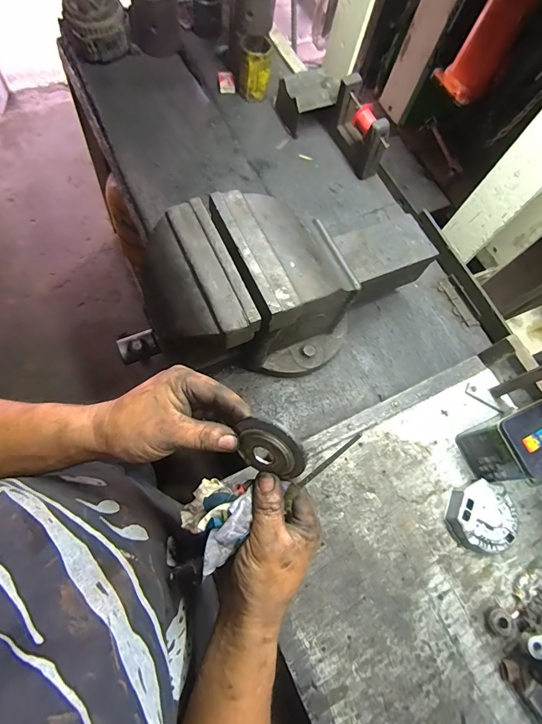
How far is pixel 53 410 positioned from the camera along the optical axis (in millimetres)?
341

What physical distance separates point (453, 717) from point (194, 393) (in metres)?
0.62

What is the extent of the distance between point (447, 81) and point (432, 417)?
81.8 cm

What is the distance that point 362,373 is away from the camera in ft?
2.46

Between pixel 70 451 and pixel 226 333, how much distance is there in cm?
20.5

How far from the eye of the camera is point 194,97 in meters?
0.95

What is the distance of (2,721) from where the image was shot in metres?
0.18

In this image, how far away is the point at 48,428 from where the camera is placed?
331 millimetres

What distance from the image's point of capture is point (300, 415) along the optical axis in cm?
70.2

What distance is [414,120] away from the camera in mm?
1371

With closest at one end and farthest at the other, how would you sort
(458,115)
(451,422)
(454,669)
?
(454,669), (451,422), (458,115)

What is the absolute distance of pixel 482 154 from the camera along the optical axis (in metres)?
1.36

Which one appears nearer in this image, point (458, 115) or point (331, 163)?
point (331, 163)

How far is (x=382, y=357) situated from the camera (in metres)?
0.78

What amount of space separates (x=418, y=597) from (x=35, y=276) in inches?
68.70

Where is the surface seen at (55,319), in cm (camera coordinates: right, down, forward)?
(-92.3, -18.1, 159.7)

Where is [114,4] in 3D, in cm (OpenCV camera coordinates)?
(-36.9, -84.0, 88.0)

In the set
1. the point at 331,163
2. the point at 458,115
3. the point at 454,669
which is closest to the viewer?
the point at 454,669

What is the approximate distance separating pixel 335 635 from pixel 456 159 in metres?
1.56

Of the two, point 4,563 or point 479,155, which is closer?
point 4,563

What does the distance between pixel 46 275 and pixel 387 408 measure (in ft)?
5.04

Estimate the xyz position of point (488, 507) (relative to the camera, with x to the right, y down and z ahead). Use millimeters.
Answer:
(357, 240, 615)

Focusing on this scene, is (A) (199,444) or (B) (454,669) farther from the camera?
(B) (454,669)
